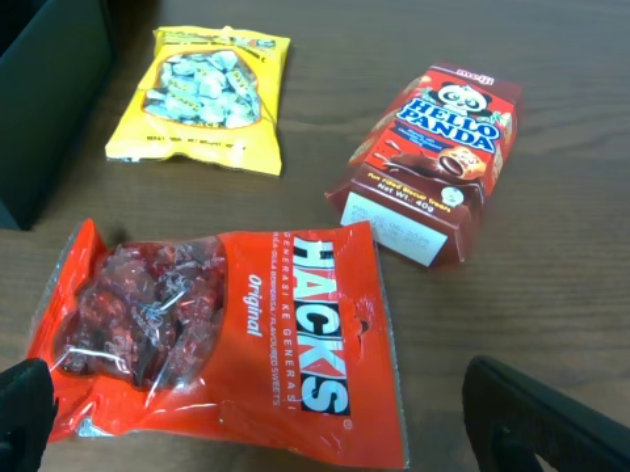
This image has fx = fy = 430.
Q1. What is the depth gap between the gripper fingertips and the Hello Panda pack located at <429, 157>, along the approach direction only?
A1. ~15.9 centimeters

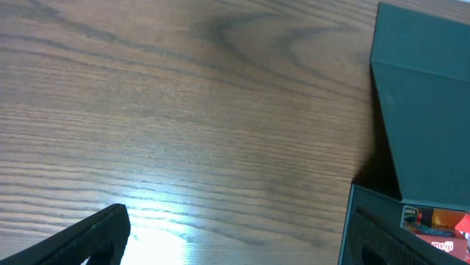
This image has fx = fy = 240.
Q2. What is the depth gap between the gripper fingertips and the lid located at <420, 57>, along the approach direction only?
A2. ~26.6 centimeters

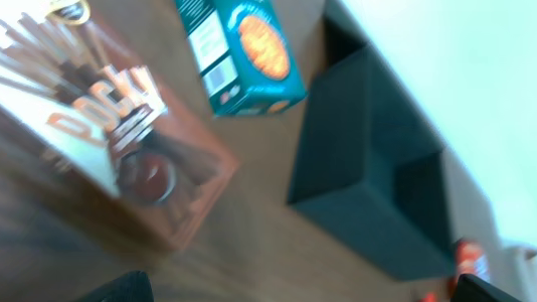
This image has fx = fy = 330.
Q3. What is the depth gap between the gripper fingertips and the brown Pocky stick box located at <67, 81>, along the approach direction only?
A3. ~9.3 centimeters

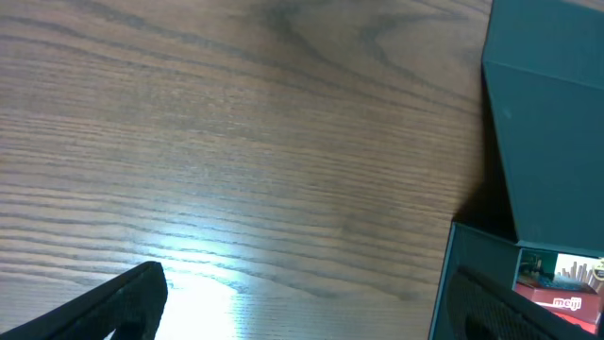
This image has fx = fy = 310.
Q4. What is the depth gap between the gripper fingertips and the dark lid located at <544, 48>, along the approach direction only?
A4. ~26.6 centimeters

